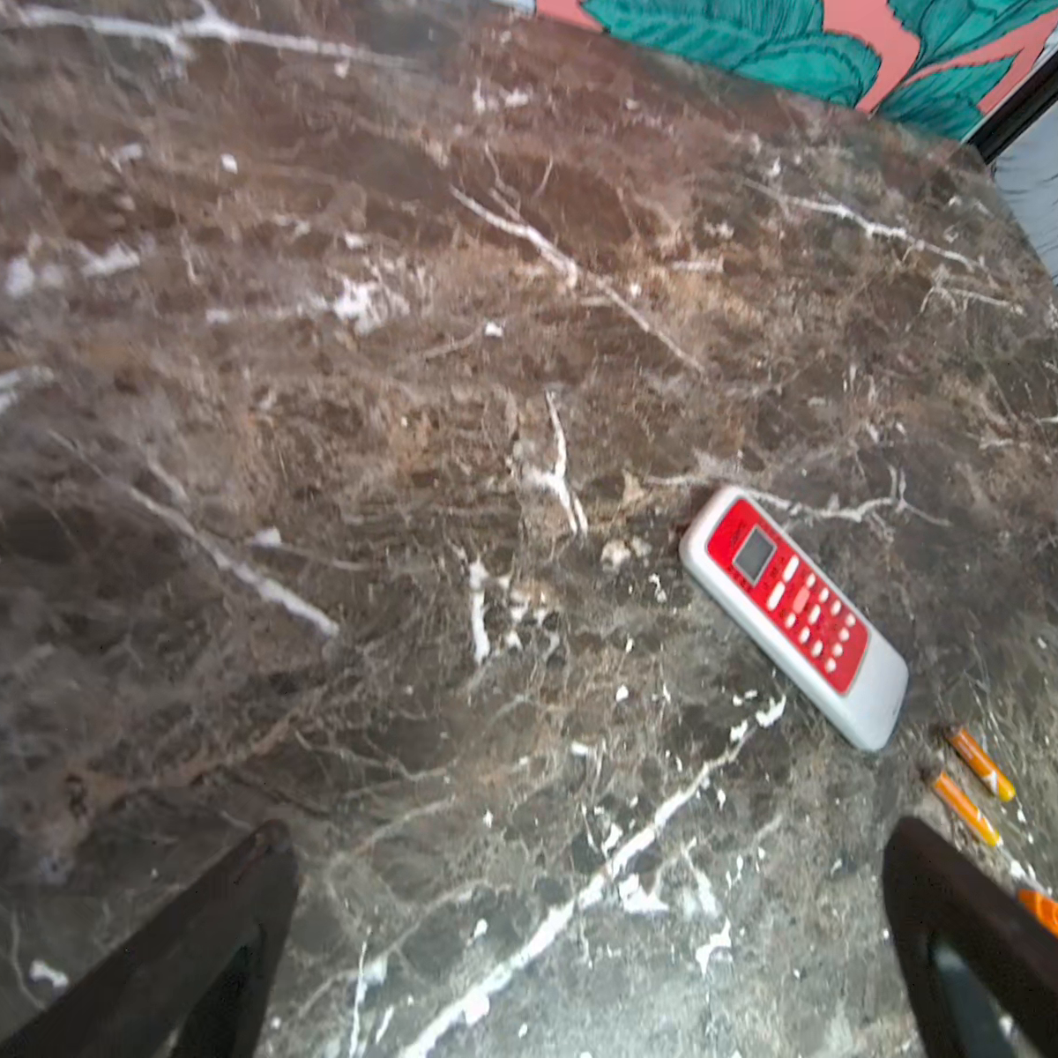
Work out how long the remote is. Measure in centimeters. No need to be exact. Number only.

14

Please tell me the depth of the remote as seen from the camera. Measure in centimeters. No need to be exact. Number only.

29

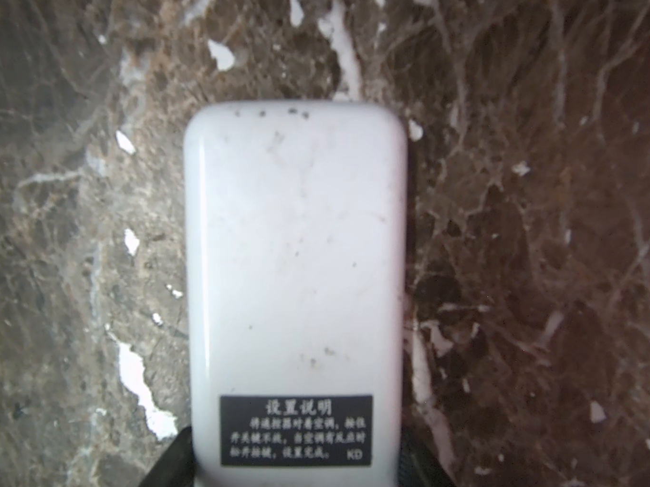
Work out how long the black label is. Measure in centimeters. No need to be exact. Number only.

4

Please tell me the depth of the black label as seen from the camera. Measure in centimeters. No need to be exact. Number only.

8

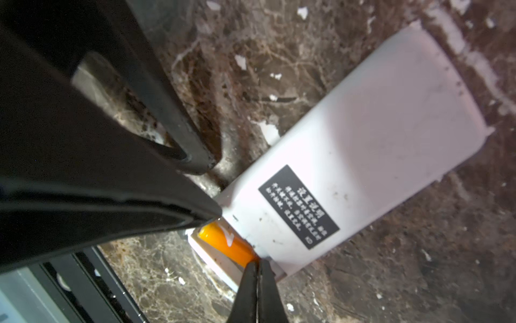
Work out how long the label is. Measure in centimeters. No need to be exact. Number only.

4

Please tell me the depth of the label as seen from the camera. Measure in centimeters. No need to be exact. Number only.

8

